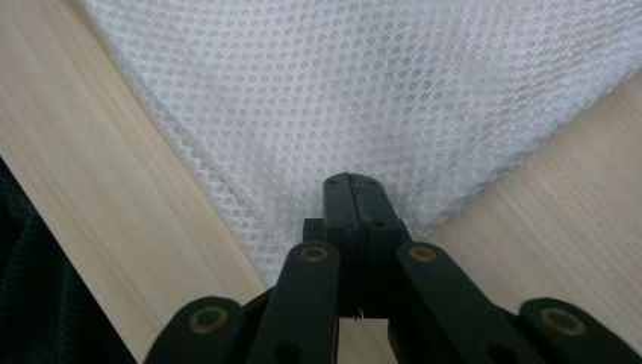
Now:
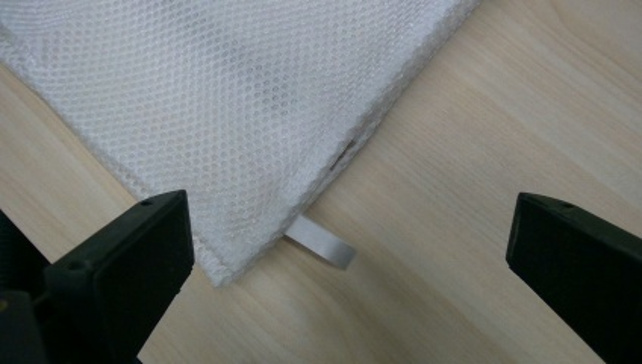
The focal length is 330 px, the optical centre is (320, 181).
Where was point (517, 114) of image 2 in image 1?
out of view
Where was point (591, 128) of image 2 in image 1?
out of view
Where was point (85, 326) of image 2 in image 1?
on the gripper
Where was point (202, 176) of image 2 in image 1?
hidden
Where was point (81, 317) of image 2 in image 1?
on the gripper
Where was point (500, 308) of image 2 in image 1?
out of view
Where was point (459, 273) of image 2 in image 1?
out of view
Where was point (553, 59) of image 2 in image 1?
out of view
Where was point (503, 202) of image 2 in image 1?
out of view
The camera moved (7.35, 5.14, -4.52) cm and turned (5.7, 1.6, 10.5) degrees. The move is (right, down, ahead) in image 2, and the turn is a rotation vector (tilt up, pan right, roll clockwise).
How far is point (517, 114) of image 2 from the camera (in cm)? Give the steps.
In image 1: out of view, so can't triangulate
Depth ≈ 14.3 cm
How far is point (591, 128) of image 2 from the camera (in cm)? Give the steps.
In image 1: out of view, so can't triangulate
Depth ≈ 14.0 cm
